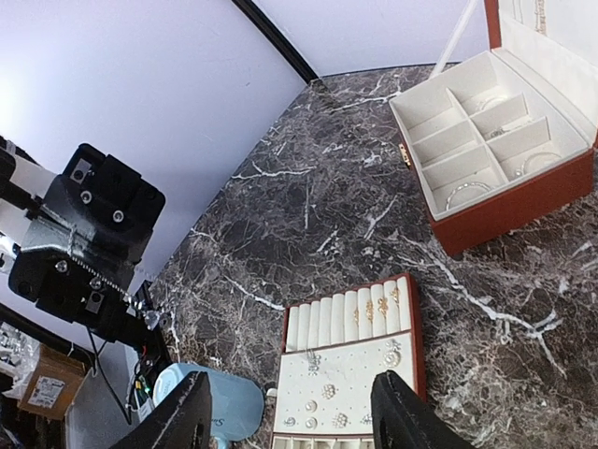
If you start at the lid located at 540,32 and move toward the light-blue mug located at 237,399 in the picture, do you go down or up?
down
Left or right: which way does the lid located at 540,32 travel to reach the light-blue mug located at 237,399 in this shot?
left
